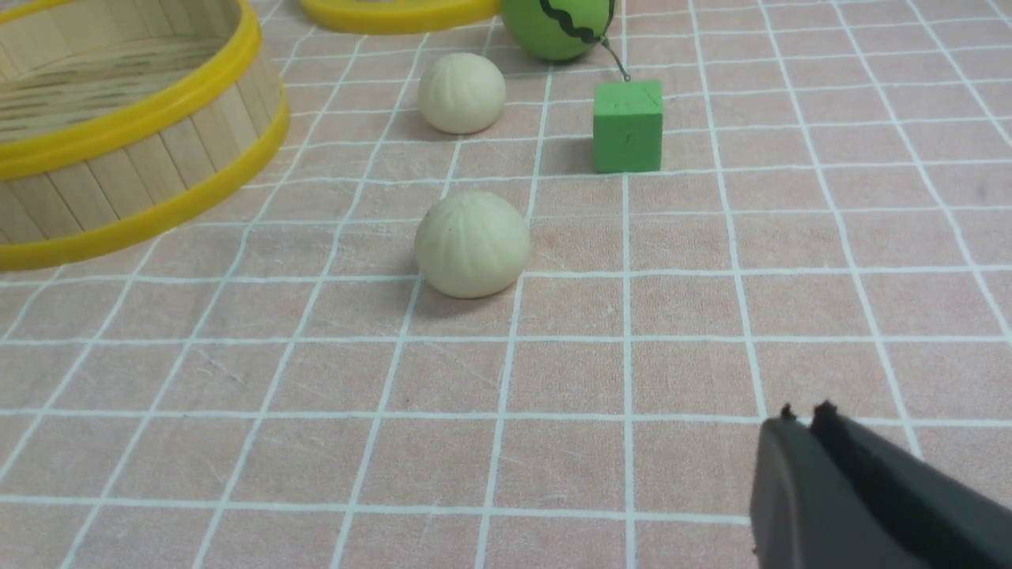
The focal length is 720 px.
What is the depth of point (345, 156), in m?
0.441
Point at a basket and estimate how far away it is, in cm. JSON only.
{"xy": [145, 105], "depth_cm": 36.7}
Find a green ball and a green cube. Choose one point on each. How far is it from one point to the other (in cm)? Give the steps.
Green ball: pixel (542, 32), depth ≈ 46.5 cm
Green cube: pixel (627, 101), depth ≈ 38.3 cm
Difference across the image ≈ 7.9 cm
Depth difference = 46.5 - 38.3 = 8.2 cm
Straight-line distance = √(difference across the image² + depth difference²) = √(7.9² + 8.2²) = 11.4 cm
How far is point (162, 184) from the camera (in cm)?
39.1
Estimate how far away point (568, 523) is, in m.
0.248
